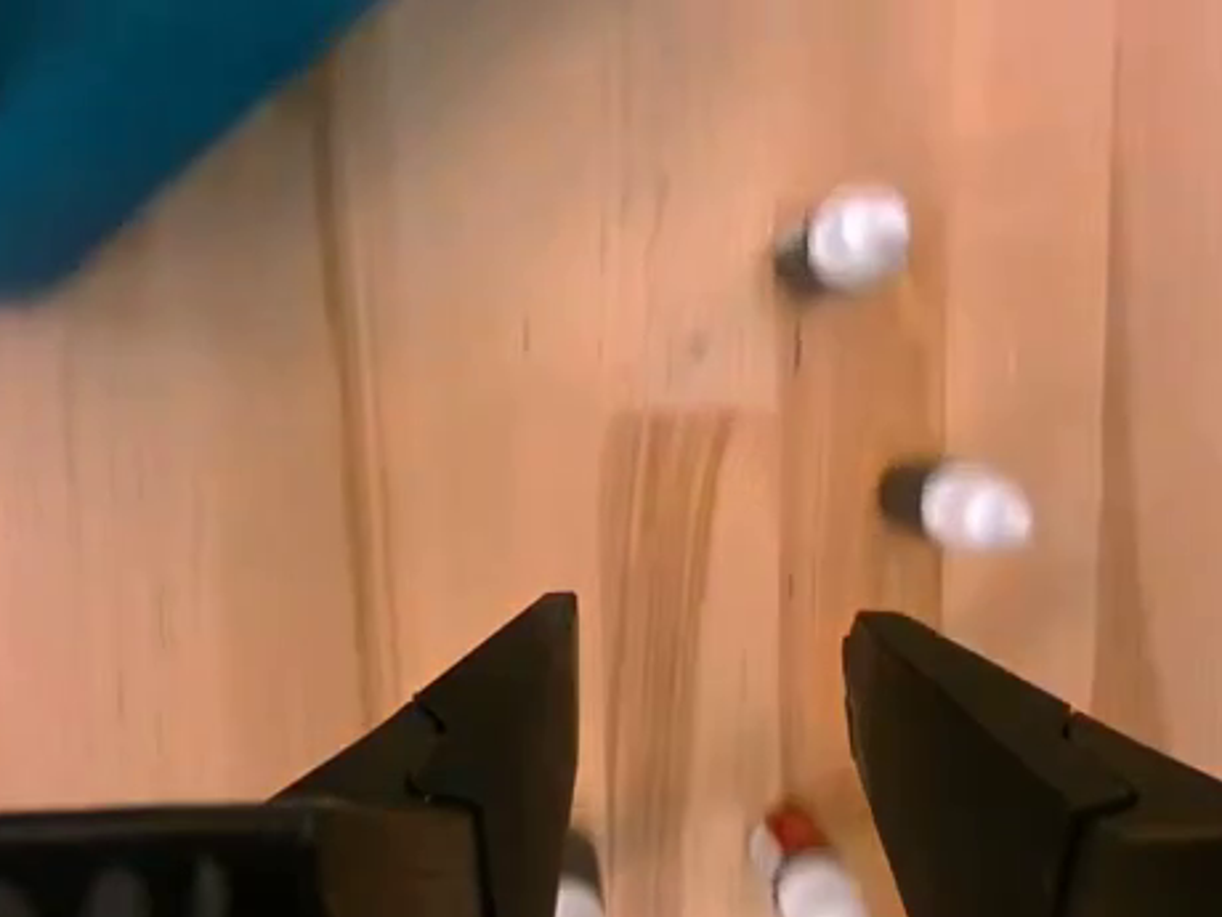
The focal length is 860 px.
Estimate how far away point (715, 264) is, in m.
0.20
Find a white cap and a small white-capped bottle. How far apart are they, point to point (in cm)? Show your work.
White cap: pixel (859, 224), depth ~ 16.3 cm
Small white-capped bottle: pixel (816, 894), depth ~ 18.3 cm
Offset in the image plane ~ 13.7 cm
Depth offset = 18.3 - 16.3 = 2.0 cm
Straight-line distance = sqrt(offset in the image plane**2 + depth offset**2) = sqrt(13.7**2 + 2.0**2) = 13.8 cm
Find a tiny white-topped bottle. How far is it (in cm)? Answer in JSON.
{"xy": [952, 501], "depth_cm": 18.0}
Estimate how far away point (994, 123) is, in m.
0.21
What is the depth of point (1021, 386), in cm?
21.6
